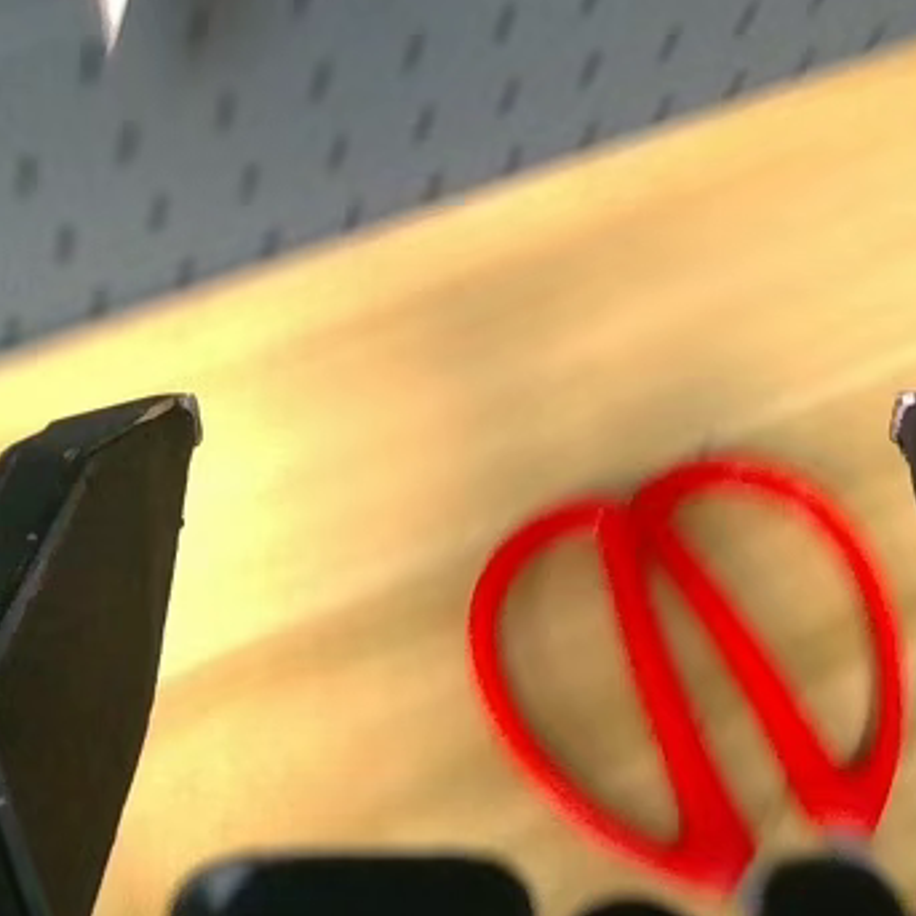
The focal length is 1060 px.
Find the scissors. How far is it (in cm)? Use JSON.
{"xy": [842, 794], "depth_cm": 20.8}
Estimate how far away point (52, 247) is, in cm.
27.2
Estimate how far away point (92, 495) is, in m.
0.078
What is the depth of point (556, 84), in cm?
28.9
